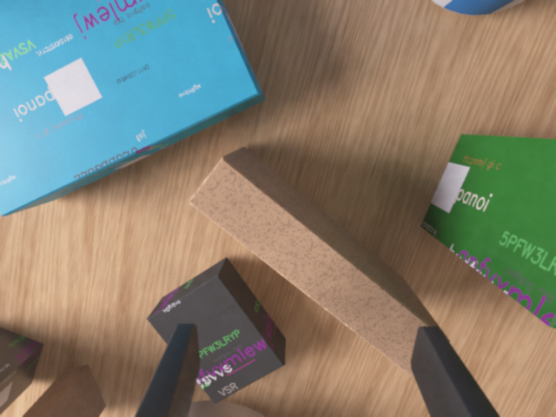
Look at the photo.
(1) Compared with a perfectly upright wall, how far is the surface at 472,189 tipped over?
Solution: Roughly 0 degrees
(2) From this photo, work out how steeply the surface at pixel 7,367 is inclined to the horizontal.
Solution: Roughly 90 degrees
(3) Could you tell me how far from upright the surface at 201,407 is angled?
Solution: Roughly 14 degrees
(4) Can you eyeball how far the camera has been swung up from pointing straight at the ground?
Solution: Roughly 13 degrees
